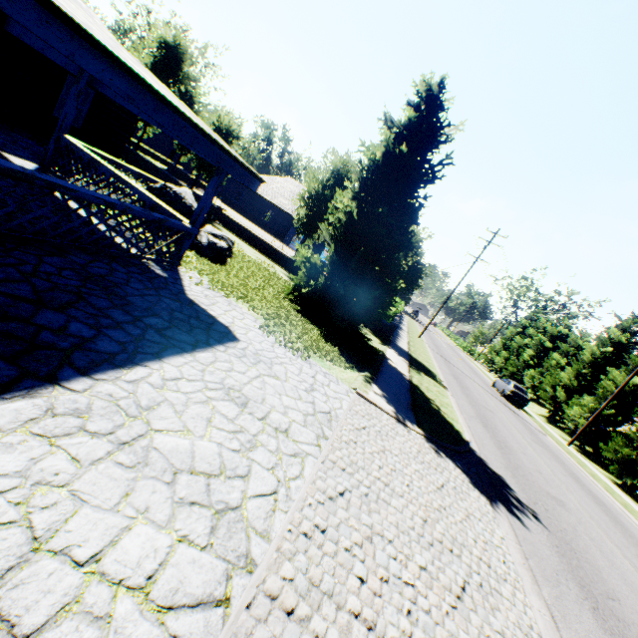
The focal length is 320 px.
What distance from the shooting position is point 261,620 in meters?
2.26

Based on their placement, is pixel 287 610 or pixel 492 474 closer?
pixel 287 610

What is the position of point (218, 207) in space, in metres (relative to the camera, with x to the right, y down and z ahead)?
(-6.35, -7.04, 20.20)

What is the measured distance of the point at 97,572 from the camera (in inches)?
78.2

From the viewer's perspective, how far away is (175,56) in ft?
69.6

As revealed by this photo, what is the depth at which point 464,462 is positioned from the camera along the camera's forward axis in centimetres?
753

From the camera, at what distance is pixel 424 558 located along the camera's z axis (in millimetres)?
3719

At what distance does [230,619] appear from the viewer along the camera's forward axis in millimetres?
2158

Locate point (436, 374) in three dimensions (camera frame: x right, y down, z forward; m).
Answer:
(6.10, 2.88, 16.62)

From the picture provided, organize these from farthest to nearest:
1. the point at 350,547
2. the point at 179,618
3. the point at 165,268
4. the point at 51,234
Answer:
1. the point at 165,268
2. the point at 51,234
3. the point at 350,547
4. the point at 179,618

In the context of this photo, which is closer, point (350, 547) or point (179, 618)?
point (179, 618)

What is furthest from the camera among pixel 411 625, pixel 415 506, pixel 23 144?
pixel 23 144

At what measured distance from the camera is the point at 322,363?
8000 mm

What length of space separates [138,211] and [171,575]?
5928mm

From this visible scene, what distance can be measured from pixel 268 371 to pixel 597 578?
24.5ft

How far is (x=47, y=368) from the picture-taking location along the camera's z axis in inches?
122

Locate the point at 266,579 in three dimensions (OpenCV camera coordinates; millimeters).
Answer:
(-416, 2073, 2537)

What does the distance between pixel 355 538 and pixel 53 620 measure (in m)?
2.60

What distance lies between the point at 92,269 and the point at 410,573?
6281 mm

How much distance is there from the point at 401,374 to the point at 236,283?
665 cm

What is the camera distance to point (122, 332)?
4.31m

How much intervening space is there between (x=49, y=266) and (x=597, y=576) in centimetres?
1114
